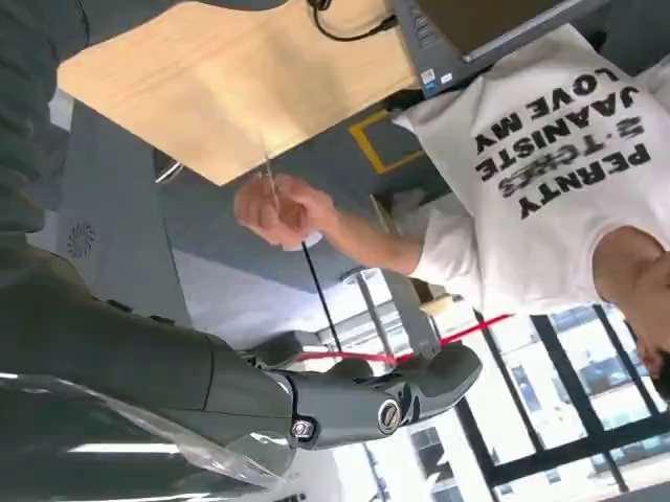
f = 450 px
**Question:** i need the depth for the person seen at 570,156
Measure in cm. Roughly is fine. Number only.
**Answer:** 71

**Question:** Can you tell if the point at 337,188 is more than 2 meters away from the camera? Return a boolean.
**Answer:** True

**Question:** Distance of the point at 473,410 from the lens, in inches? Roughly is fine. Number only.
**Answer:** 180

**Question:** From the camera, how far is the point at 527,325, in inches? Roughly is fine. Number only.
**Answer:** 178

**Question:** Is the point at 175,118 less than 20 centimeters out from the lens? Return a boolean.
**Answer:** False

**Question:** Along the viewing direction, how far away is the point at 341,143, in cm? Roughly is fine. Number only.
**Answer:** 208

